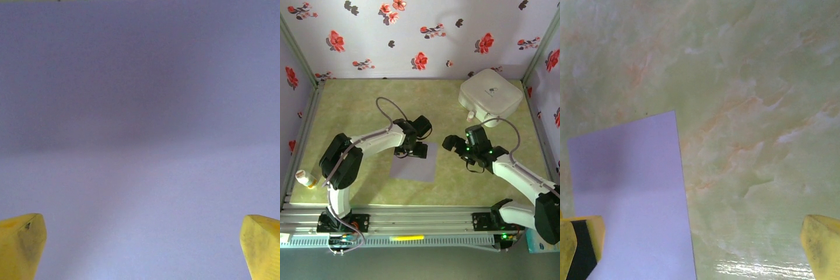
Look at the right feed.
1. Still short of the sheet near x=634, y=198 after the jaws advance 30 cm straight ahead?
no
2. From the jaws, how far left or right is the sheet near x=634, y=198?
left 5.4 cm
